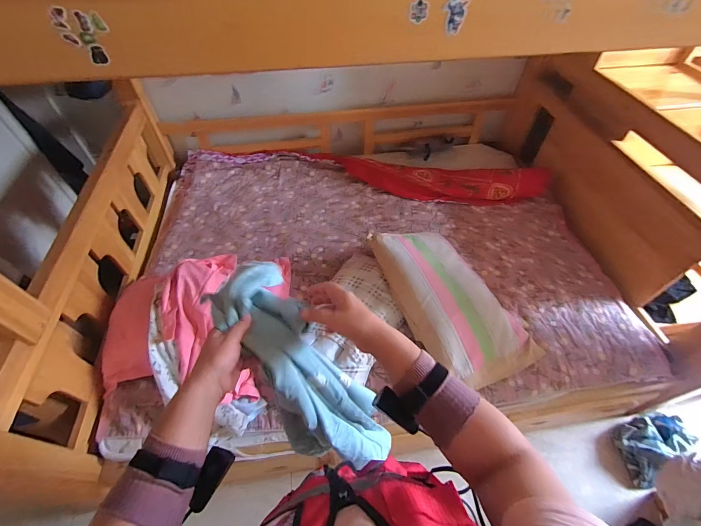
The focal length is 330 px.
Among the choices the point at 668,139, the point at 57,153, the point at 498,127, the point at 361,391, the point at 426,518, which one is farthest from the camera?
the point at 498,127

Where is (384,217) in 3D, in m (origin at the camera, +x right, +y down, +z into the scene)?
(0.161, -0.215, 1.561)

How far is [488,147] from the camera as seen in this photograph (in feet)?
5.89

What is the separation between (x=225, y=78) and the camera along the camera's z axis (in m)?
1.57

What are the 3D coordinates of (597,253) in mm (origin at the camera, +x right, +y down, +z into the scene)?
(1102, -43, 1466)

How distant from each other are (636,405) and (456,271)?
3.068 feet

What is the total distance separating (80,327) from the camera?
1.03 m

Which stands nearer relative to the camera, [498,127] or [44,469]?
[44,469]

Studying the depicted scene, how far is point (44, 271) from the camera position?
923mm

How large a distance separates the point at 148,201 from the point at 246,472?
1248 millimetres

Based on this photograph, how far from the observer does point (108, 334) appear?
1.08 metres

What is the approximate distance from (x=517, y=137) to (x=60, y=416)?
2222 mm

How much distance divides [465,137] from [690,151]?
0.97 meters

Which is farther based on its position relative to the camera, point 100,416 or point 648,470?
point 648,470

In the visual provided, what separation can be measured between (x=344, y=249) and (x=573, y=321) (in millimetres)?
926

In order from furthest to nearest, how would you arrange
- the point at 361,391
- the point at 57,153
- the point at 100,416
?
the point at 57,153, the point at 100,416, the point at 361,391

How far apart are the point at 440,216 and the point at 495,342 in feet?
2.21

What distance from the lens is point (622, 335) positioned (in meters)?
1.18

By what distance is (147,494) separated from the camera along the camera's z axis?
0.36 meters

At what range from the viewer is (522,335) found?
3.787 ft

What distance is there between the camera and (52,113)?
1.39 meters

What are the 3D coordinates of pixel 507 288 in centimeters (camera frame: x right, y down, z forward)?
(62.6, 10.4, 131.0)

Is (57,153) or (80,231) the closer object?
(80,231)
